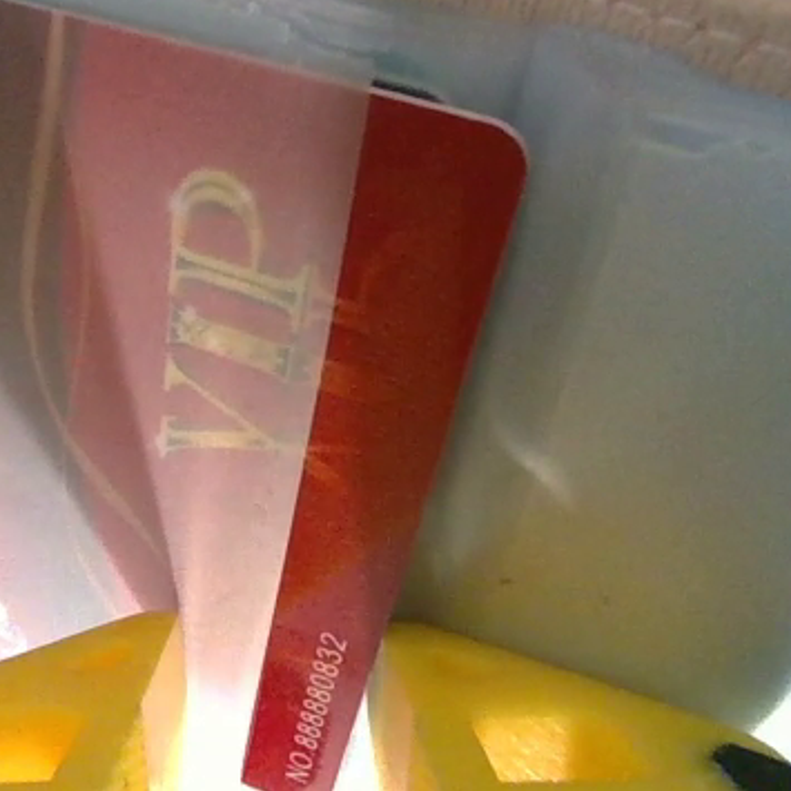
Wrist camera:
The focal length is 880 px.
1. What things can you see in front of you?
A card, a translucent sheet or pouch, yellow gripper fingers and beige stitched material.
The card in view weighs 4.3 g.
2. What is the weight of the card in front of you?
4.3 g.
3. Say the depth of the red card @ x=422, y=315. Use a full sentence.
From the viewpoint of this photo, the red card @ x=422, y=315 is 6.5 centimeters away.
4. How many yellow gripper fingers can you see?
Two.
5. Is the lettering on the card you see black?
No, the big letters are gold.
